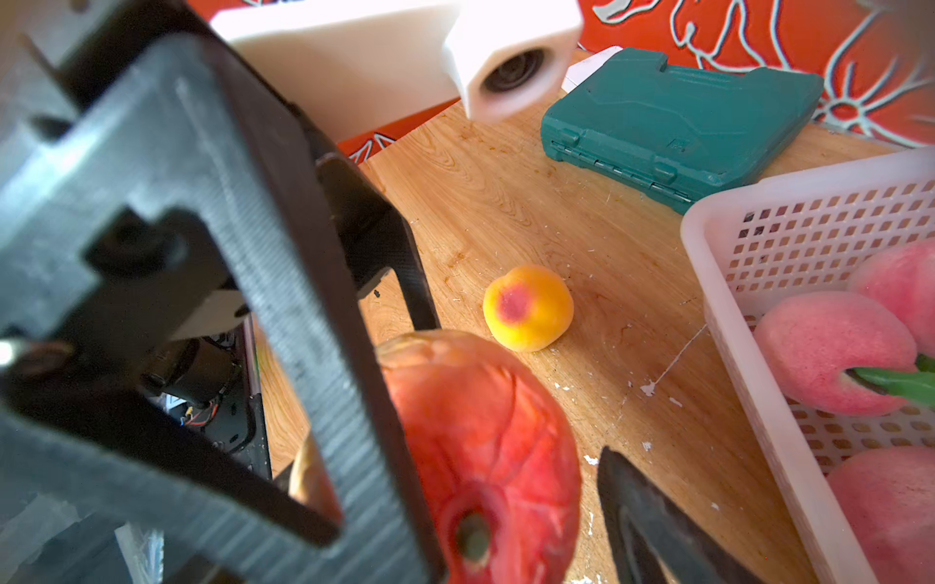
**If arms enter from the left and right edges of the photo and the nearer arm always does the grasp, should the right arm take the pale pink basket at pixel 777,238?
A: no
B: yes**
B: yes

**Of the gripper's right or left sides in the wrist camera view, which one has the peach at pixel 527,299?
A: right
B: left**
A: right

